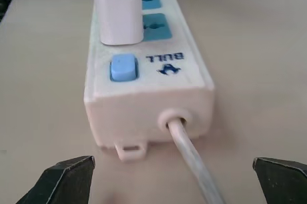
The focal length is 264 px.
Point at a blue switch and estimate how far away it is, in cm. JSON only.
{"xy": [121, 68], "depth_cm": 11.7}
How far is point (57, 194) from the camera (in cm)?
6.6
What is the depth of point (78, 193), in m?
0.080
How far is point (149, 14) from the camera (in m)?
0.164
